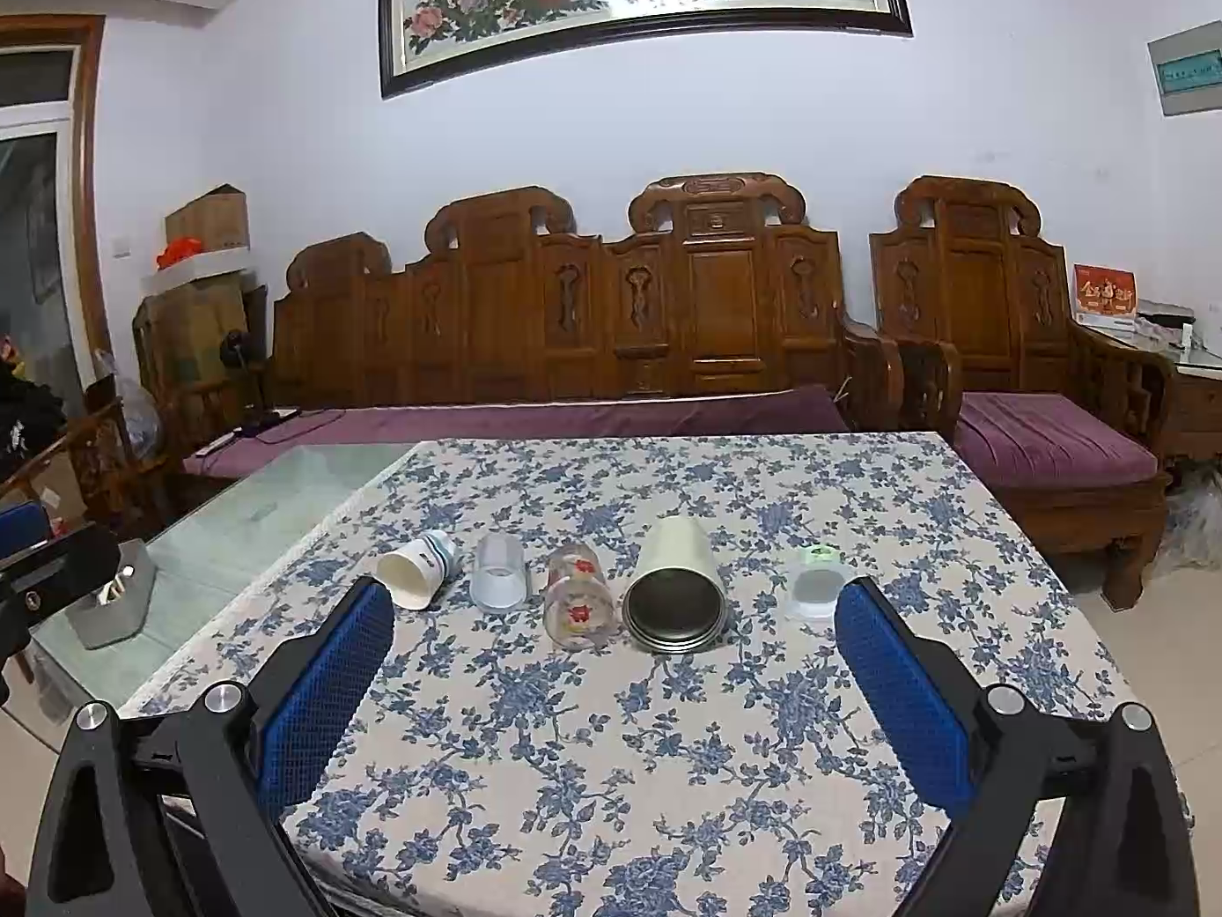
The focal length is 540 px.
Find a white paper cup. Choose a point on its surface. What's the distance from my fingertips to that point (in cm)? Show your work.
Where the fingertips would meet: at (617, 582), depth ≈ 12.9 cm
White paper cup: at (418, 568), depth ≈ 53.5 cm
Forward = object depth - fingertip depth = 53.5 - 12.9 = 40.6 cm
Right of the fingertips ≈ -20.5 cm
Down from the fingertips ≈ 10.6 cm
Distance = sqrt(forward^2 + right^2 + down^2) = sqrt(40.6^2 + (-20.5)^2 + 10.6^2) = 46.7 cm
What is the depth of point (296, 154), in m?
1.736
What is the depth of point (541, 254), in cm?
164.0
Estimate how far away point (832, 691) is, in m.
0.389
